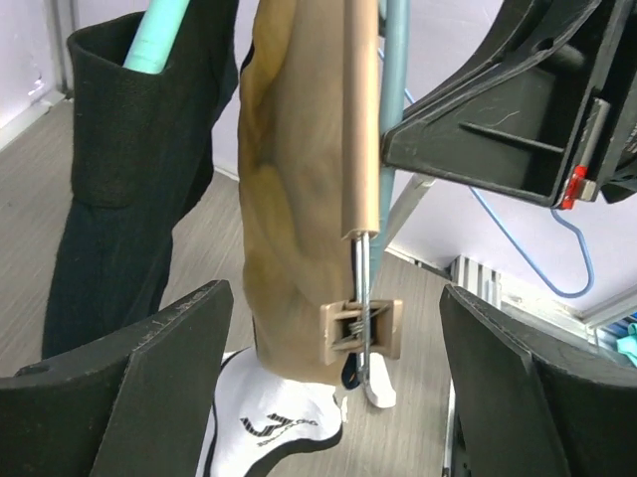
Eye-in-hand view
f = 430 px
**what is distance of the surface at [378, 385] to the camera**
56.9 centimeters.

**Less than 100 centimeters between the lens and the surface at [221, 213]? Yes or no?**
Yes.

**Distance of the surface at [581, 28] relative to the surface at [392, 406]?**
51.8 centimeters.

